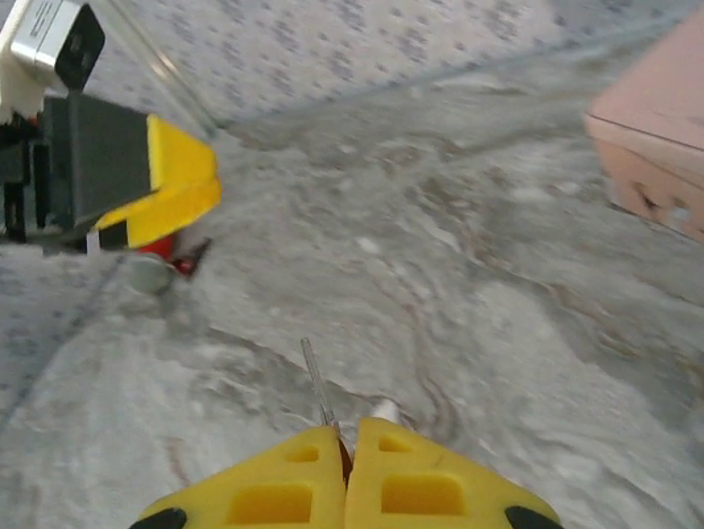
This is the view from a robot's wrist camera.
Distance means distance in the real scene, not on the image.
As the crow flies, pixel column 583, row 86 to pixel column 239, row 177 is 18.0 in.
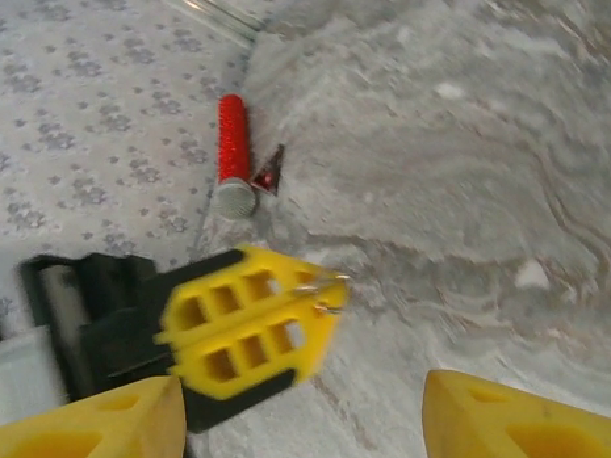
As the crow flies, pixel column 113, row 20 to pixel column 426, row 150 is 22.4 in.
